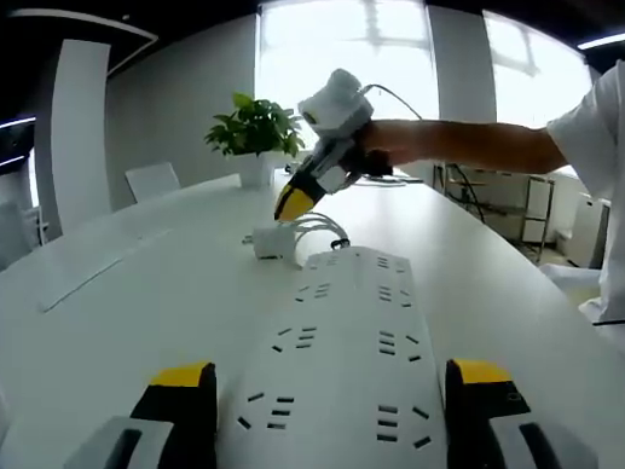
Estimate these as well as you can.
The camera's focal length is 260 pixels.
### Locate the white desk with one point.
x=109, y=306

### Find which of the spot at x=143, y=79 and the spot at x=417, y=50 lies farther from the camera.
The spot at x=143, y=79.

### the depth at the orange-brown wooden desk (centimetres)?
Orange-brown wooden desk not found.

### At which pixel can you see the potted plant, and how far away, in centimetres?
x=253, y=123, 82.3cm

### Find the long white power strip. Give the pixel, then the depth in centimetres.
x=343, y=354, 10.8cm

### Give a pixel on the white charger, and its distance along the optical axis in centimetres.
x=271, y=239, 28.7cm

